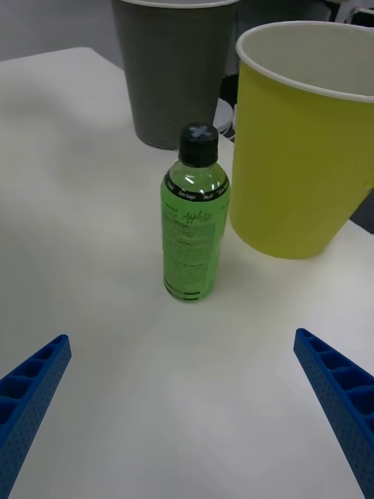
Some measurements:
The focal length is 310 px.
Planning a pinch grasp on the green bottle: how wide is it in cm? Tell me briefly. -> Looks like 5.8 centimeters.
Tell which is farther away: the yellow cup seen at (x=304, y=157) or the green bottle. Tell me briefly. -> That would be the yellow cup.
